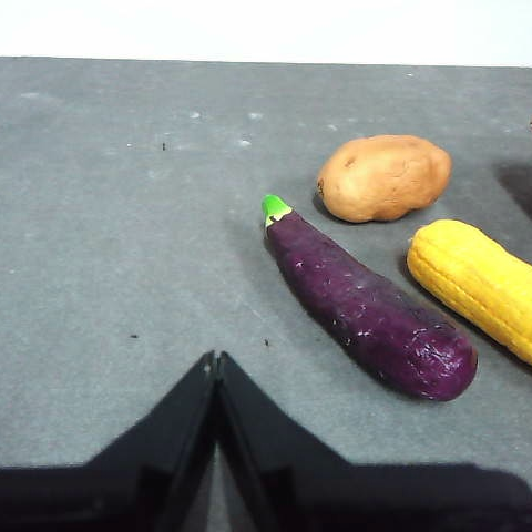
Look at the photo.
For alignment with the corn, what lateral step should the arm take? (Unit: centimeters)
right by 14.5
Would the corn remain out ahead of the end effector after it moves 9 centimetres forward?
Yep.
